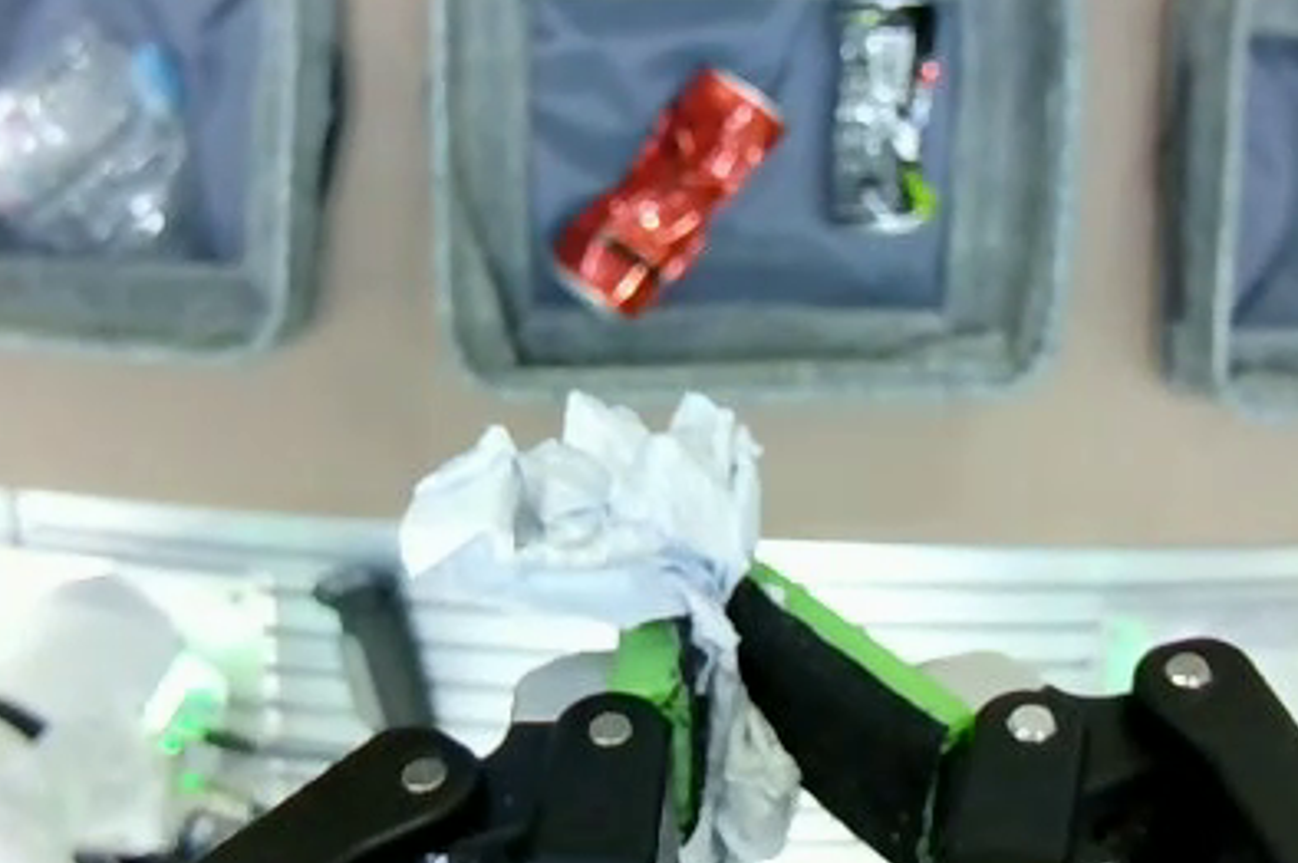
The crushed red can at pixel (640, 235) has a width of 4.5 centimetres.
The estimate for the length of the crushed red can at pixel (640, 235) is 12.6 centimetres.
